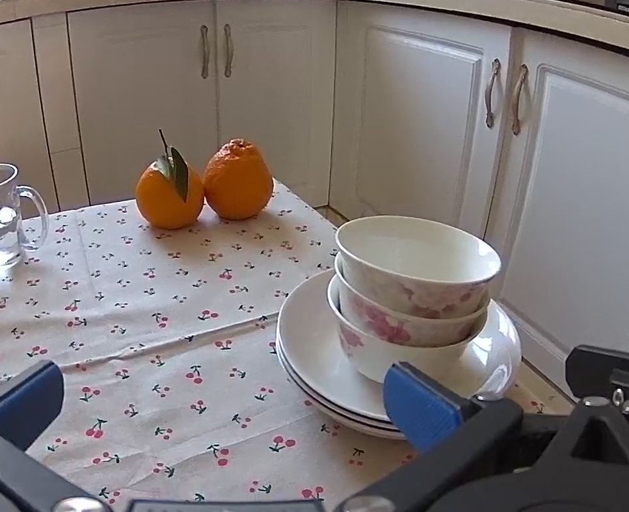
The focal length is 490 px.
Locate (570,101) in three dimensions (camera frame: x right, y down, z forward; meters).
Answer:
(0.492, -0.280, 0.806)

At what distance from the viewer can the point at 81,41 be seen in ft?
3.33

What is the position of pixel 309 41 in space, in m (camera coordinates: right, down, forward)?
(0.002, -0.616, 1.335)

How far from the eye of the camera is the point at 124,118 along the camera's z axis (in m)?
1.17

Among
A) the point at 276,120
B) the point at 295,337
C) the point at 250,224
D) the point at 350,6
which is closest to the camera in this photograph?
the point at 295,337

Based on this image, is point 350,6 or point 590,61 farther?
point 350,6

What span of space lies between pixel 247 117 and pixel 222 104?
0.286 ft

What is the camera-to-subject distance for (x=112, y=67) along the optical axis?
109.0 cm

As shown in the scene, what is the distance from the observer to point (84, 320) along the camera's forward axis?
0.40 m

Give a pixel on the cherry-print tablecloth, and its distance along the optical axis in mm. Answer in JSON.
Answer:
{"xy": [111, 308], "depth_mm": 417}

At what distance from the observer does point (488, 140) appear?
1.00 meters

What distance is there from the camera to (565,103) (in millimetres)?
816

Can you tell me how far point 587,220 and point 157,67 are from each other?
1.05 m

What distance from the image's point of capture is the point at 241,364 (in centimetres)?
37.5

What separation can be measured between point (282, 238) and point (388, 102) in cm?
84.2

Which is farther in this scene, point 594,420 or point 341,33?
point 341,33

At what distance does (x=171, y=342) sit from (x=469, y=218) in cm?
88.2

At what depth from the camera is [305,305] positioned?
0.39 meters
